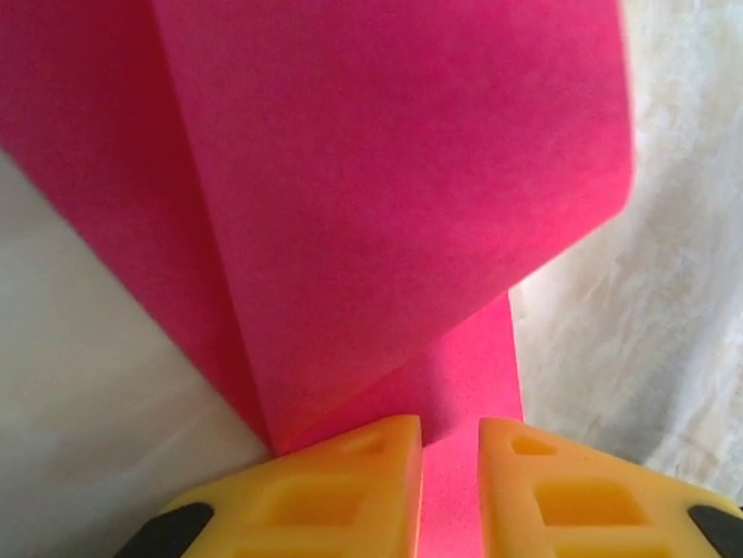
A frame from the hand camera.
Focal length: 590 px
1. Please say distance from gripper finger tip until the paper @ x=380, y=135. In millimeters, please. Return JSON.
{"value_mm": 51}
